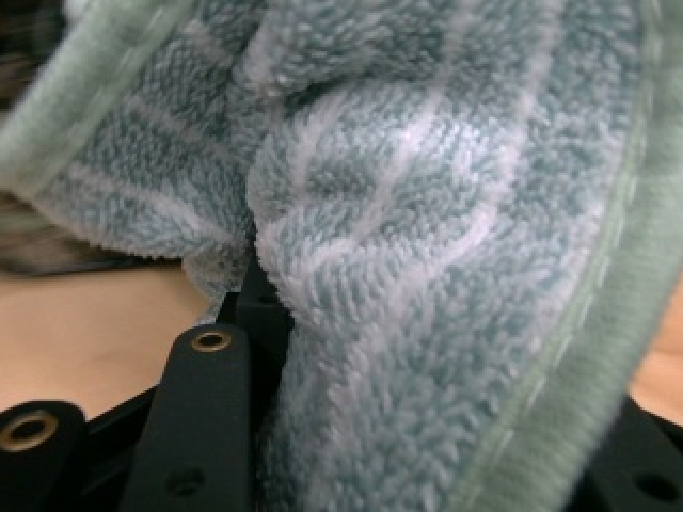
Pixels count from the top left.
Estimate depth: the spot at (338, 48).
Answer: Approx. 6.7 centimeters
Say the depth of the spot at (257, 178).
Answer: Approx. 8.4 centimeters
Can you tell if the spot at (240, 406) is closer to the camera than the spot at (156, 161)?
Answer: Yes
